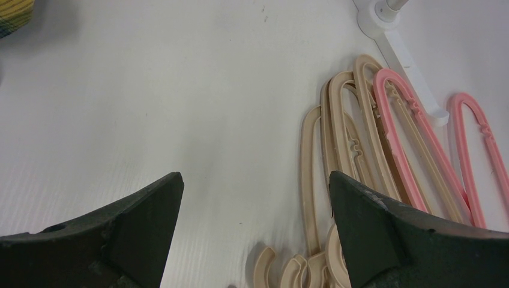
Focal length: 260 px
Does reaching the yellow-black plaid cloth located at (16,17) mean moving the hand left or right? Tell me briefly. left
would 190 millimeters of forward travel leave the gripper short of the yellow-black plaid cloth nope
